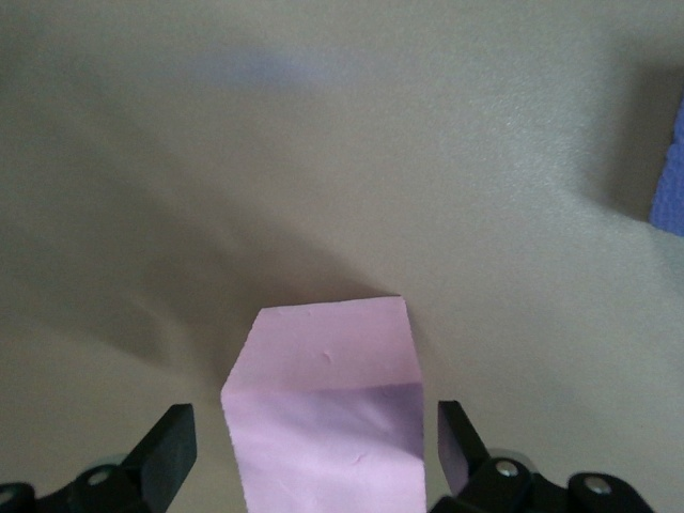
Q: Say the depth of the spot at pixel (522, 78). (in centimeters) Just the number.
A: 15.1
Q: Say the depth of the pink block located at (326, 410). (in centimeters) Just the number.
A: 12.7
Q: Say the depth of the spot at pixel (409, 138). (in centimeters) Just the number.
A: 15.8
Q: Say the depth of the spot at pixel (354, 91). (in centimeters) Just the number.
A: 15.3
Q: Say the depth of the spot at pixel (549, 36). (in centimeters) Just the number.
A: 14.6
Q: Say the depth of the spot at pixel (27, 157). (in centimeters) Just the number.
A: 16.3
